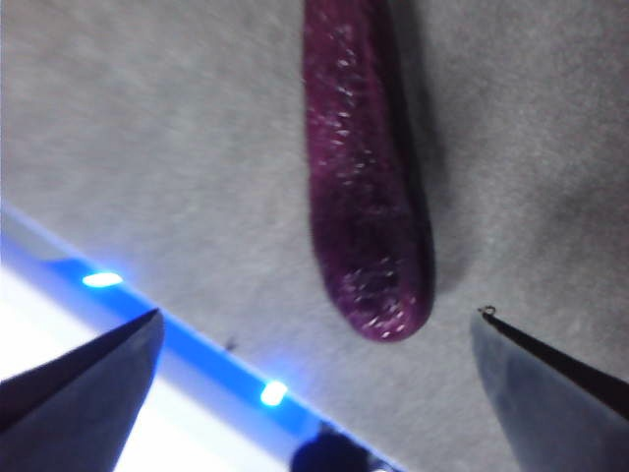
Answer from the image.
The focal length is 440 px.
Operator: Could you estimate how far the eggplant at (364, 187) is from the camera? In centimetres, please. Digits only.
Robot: 15.3
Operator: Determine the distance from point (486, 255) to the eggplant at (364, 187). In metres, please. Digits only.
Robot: 0.065
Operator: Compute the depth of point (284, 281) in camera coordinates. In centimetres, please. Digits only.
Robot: 20.4
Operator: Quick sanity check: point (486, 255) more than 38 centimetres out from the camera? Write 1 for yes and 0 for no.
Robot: 0
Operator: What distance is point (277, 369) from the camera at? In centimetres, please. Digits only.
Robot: 21.2
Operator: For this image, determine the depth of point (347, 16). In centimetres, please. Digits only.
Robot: 15.4
